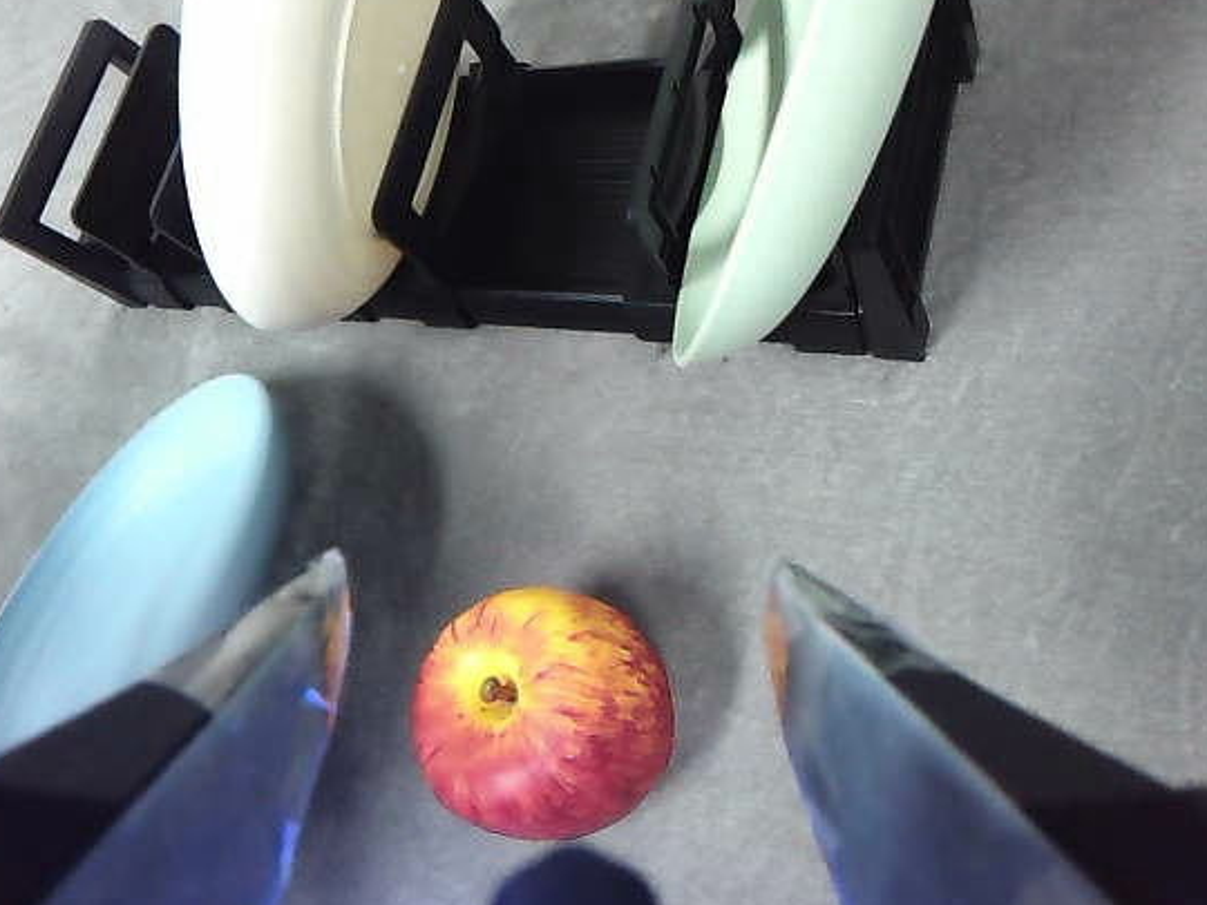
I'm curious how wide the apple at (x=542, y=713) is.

75 mm

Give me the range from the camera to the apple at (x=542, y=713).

269 mm

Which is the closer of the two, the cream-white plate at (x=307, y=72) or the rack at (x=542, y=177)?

the cream-white plate

